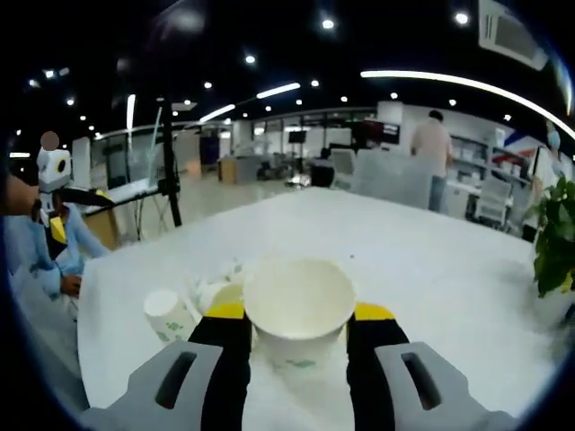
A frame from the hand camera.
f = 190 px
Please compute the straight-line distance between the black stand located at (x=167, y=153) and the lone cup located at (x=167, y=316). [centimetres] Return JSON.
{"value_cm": 64.0}
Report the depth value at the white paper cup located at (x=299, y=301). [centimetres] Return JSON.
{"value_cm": 9.4}
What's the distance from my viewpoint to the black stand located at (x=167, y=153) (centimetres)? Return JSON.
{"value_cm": 56.2}
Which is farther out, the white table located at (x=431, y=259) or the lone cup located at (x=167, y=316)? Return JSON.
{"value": "white table"}
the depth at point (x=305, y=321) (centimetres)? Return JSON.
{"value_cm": 8.2}
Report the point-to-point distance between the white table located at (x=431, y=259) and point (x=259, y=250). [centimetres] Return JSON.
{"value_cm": 43.7}
